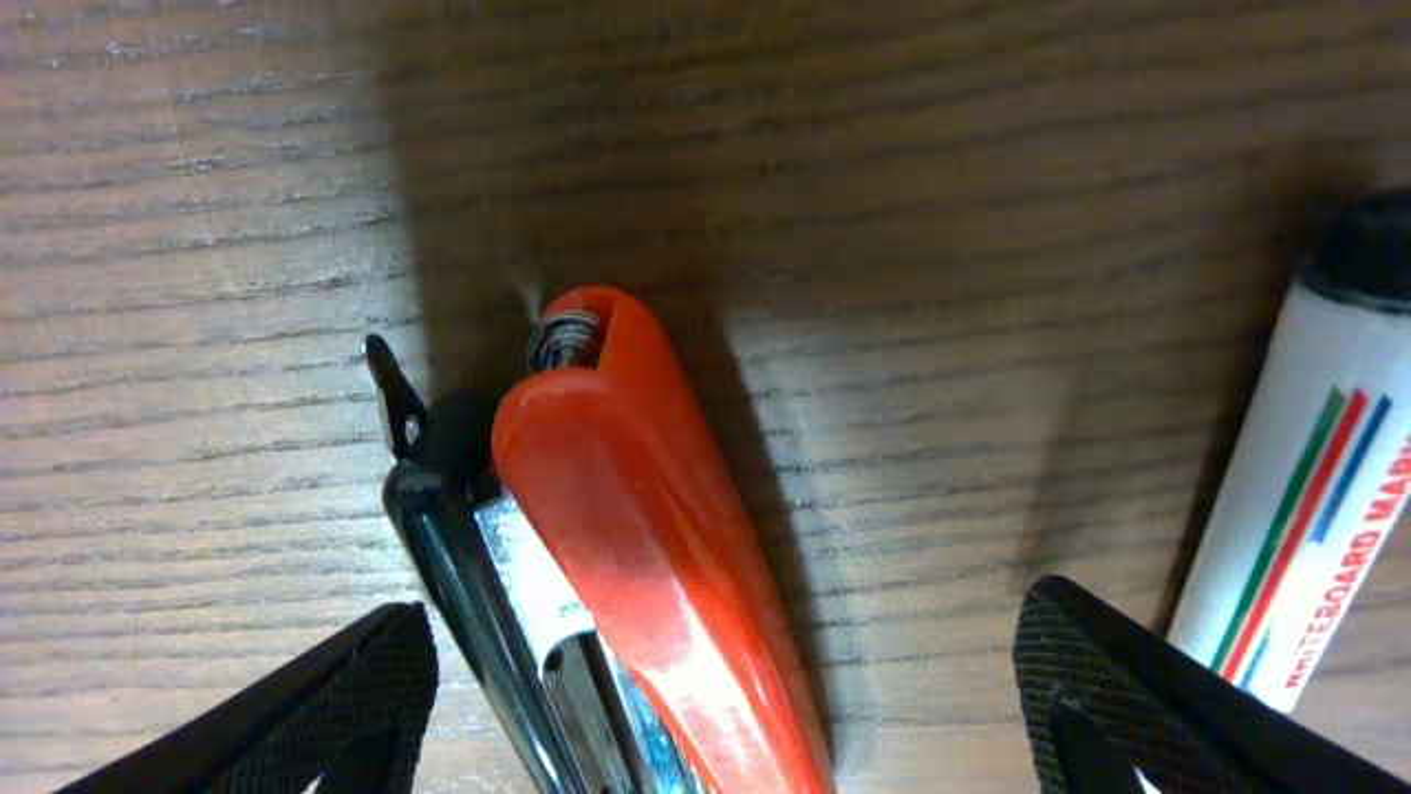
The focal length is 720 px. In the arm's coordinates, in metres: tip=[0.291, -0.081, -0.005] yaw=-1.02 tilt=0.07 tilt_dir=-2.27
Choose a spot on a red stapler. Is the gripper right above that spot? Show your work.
Red stapler: at (664, 576)
Going straight down, the gripper lands at: (697, 656)
Offset right in the image ≈ -0.004 m
Offset up in the image ≈ 0.026 m
Image right, in the arm's axes = (cos(yaw), sin(yaw)) = (cos(-1.02), sin(-1.02)) = (0.523, -0.852)
Image up, in the arm's axes = (-sin(yaw), cos(yaw)) = (0.852, 0.523)
Move = offset right × image right + offset up × image up = -0.004 × (0.523, -0.852) + 0.026 × (0.852, 0.523) = (0.020, 0.017) m
Target = tip + move = (0.291, -0.081) + (0.020, 0.017) = (0.311, -0.064) m
Distance to move = √(0.020² + 0.017²) = 0.026 m
Lined up (within 0.02 m)? 0.026 ≥ 0.02, so no
